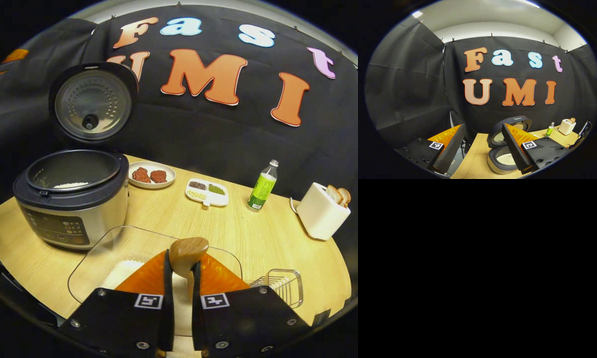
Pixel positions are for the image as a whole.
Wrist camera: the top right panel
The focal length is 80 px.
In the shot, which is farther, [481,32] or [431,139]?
[481,32]

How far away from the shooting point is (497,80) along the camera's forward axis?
0.79 metres

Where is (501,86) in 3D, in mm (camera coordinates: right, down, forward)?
(238, -33, 772)

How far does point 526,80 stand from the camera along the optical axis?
70.0 centimetres

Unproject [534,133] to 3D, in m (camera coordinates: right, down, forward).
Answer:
(0.639, 0.564, 0.589)

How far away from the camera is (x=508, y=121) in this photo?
29.0 cm

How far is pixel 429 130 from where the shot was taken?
0.56m

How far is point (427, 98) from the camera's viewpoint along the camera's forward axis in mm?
655

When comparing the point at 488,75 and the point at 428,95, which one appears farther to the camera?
the point at 488,75

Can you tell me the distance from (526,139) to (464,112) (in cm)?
94.3

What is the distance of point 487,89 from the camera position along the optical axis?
2.693ft

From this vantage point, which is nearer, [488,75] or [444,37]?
[488,75]

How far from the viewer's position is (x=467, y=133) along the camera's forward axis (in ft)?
3.20

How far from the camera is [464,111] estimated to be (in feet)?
3.13

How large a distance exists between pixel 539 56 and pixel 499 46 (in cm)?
52.2

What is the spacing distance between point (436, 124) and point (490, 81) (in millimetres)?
771

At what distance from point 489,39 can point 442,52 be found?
0.68m
